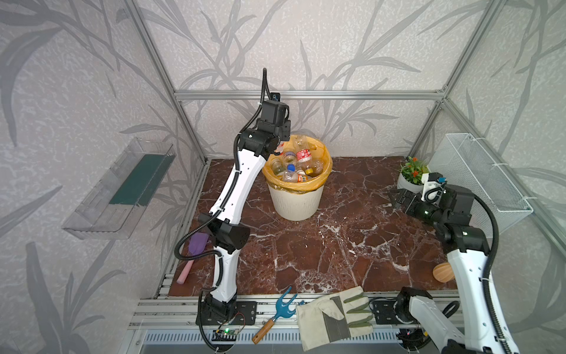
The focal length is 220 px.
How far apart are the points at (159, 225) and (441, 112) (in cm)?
134.0
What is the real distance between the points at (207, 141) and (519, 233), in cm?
132.4
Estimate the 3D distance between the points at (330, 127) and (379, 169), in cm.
35.9
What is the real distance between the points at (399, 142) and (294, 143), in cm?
65.0
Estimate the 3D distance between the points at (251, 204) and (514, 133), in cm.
100.5
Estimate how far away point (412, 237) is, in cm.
93.4
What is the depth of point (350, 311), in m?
0.747
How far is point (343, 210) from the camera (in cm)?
101.9
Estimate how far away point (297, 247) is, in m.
0.907
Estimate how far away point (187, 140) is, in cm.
111.7
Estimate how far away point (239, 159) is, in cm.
53.3
